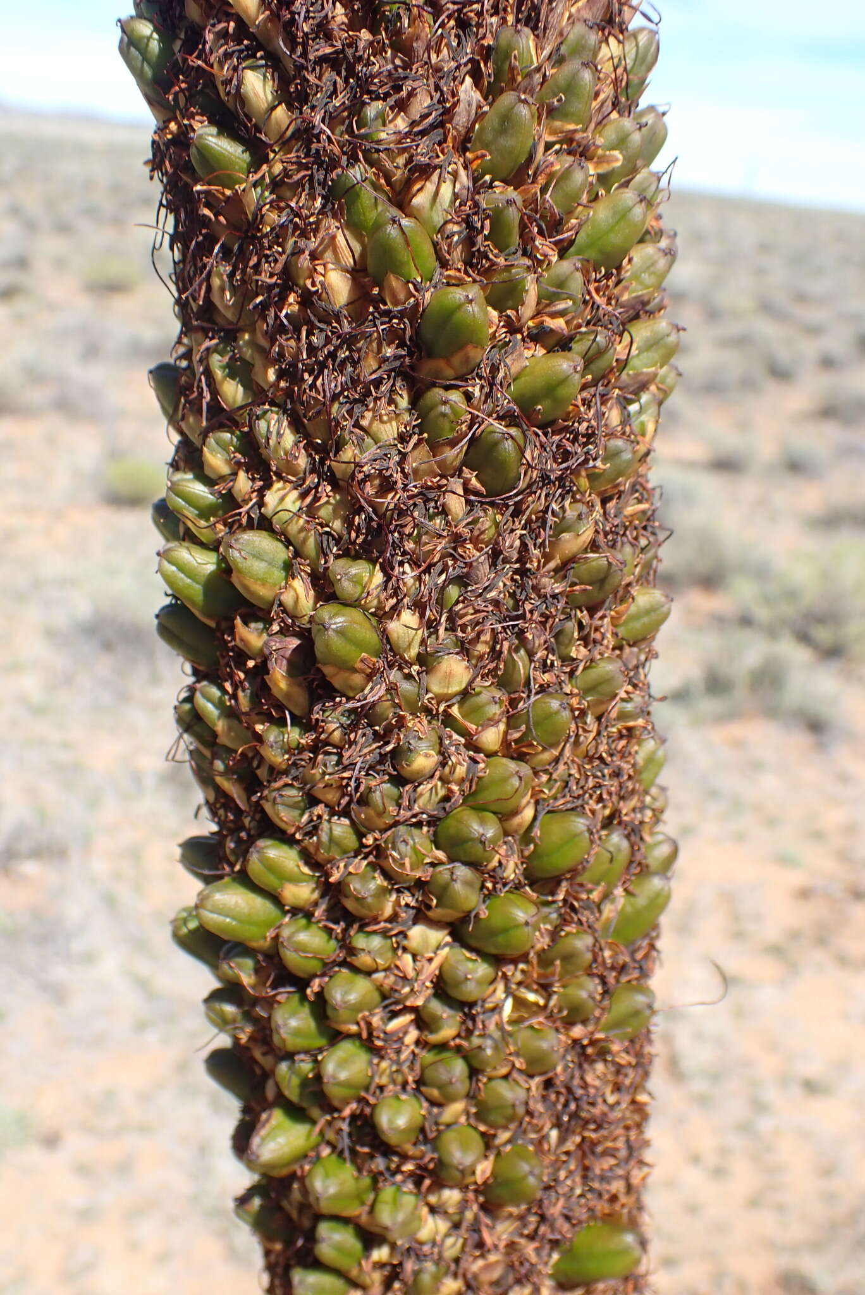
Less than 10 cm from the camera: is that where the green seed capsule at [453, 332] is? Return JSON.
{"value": false}
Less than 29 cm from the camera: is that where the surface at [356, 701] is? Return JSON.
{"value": true}
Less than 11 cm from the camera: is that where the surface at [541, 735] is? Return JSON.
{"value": false}
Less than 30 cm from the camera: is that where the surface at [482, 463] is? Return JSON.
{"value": true}
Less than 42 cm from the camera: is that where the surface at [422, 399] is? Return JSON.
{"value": true}
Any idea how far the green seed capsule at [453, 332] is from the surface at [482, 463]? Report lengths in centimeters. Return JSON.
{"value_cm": 2.1}
